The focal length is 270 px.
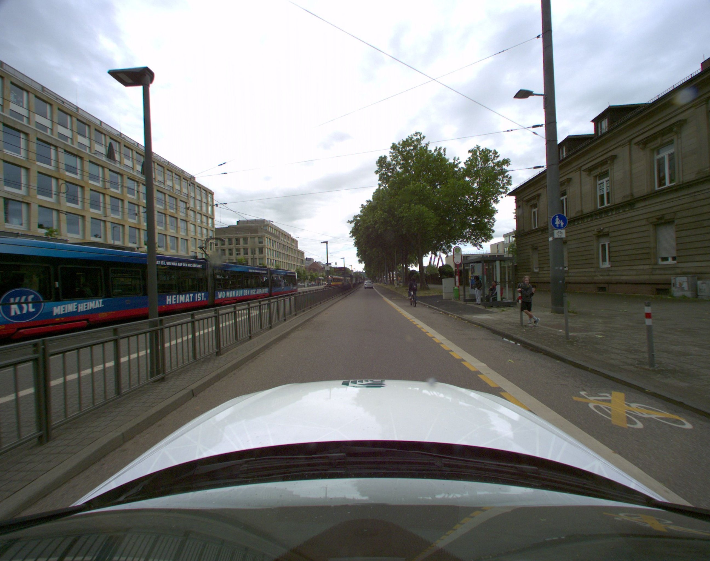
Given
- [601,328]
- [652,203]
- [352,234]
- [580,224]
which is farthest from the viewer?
[352,234]

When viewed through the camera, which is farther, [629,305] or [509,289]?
[509,289]

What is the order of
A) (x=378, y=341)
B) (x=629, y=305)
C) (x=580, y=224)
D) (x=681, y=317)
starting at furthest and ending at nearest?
1. (x=580, y=224)
2. (x=629, y=305)
3. (x=681, y=317)
4. (x=378, y=341)

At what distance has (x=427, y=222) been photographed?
74.6 ft

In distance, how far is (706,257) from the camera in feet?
38.8

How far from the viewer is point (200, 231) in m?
75.3

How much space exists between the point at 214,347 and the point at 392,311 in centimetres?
926

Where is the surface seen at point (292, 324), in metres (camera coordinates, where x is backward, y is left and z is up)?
(-9.06, 2.31, -1.54)

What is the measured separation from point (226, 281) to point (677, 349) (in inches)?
885

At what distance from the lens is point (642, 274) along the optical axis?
14.6 metres

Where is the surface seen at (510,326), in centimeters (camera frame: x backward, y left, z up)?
(-824, -467, -146)

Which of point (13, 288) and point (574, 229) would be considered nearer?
point (13, 288)

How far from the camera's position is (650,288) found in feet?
46.5

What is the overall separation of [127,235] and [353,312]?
146 feet

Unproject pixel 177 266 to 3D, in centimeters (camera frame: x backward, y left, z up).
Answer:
(-1522, 1046, 68)

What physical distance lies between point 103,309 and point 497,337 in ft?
48.3

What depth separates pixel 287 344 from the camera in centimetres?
663

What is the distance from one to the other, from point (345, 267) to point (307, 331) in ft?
99.4

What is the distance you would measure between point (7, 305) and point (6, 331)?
0.77 meters

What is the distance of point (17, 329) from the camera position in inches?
323

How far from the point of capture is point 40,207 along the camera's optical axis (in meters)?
29.5

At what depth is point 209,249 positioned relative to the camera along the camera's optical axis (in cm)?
7868

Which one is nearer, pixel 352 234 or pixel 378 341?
pixel 378 341
